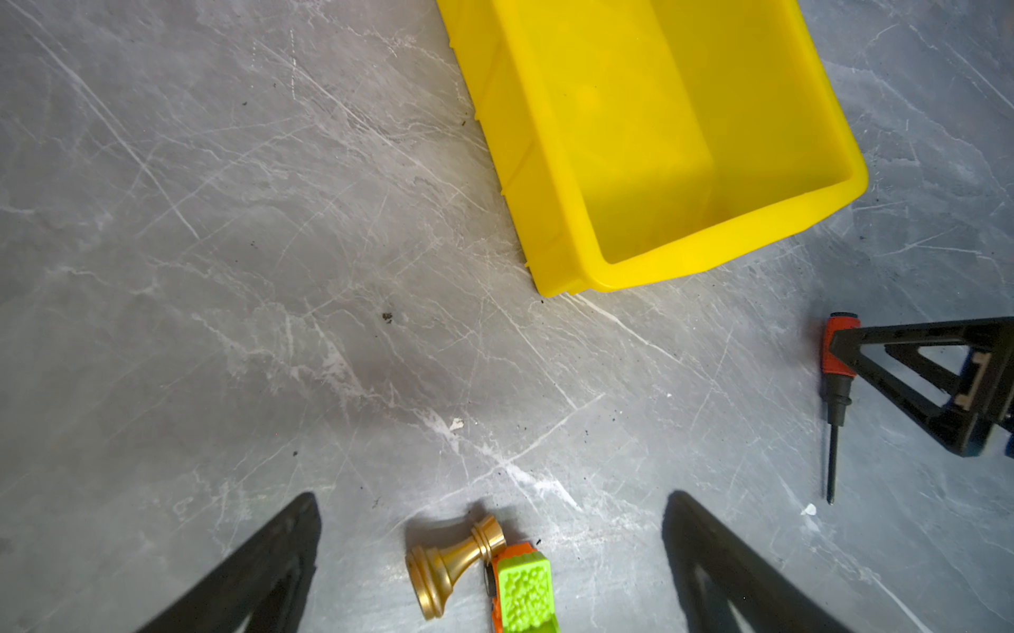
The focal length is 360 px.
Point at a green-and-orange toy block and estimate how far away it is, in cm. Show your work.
Location: (520, 591)
Opposite edges: (494, 591), (552, 587)
Apparent span = √((552 - 494)² + (591 - 587)²) = 58 px
Actual span ≈ 2.8 cm
Depth = focal length × actual span / apparent span = 360 × 2.8 / 58 = 17.4 cm
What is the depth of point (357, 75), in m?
0.207
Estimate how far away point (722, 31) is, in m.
0.226
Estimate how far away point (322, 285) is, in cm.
18.6
